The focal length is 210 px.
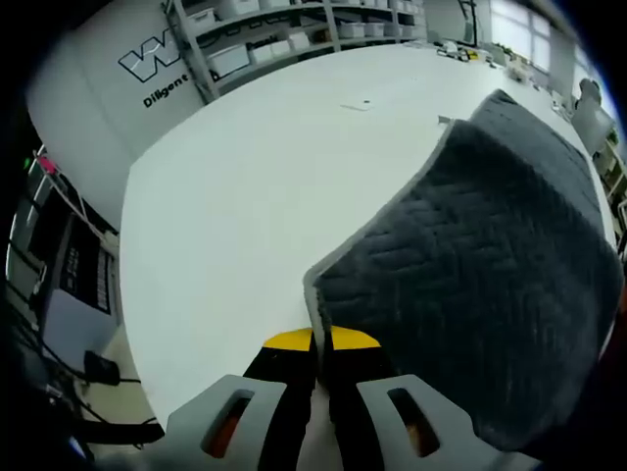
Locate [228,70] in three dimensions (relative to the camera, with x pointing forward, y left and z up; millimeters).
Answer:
(1366, 836, 1548)

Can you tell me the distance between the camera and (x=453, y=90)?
33.3cm

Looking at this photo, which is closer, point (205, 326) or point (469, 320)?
point (469, 320)

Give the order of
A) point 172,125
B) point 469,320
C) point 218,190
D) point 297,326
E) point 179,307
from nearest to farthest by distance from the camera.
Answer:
point 469,320, point 297,326, point 179,307, point 218,190, point 172,125

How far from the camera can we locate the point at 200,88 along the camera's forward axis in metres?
1.459

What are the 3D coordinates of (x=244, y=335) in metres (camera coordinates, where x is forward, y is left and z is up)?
(0.149, 0.060, -0.081)

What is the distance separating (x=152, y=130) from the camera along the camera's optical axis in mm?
1399

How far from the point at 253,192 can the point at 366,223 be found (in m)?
0.138

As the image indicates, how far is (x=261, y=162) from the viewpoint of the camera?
26.9 centimetres

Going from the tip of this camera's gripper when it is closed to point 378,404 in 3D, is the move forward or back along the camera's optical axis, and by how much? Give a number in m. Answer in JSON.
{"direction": "back", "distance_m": 0.073}

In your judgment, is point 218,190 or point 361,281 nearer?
point 361,281

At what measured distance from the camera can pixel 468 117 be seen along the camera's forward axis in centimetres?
25.7

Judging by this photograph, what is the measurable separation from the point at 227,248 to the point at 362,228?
0.440ft

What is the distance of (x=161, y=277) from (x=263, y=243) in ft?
0.480

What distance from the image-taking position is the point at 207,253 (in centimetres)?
20.2

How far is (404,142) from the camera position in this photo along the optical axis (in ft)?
0.774

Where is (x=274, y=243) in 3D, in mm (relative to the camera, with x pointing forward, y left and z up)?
(191, 40, -8)

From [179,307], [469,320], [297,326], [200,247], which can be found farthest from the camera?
[200,247]

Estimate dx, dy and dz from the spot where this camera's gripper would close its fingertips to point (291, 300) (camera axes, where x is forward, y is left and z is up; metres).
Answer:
(0.034, 0.018, -0.001)

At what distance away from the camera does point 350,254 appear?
159 mm

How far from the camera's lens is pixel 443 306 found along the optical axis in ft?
0.385

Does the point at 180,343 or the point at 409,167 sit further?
the point at 409,167

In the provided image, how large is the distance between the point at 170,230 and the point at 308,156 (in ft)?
0.704

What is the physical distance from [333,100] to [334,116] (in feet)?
0.259

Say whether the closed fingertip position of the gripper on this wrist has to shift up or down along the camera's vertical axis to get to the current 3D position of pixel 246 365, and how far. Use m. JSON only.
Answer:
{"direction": "down", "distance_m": 0.052}

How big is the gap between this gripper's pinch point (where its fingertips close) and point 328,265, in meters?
0.045

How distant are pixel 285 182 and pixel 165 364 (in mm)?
247
